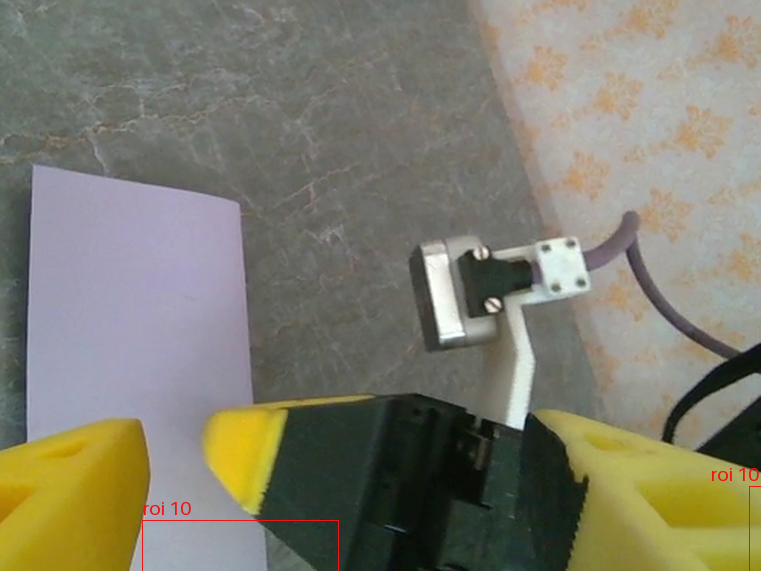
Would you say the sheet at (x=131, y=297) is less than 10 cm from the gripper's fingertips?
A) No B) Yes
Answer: A)
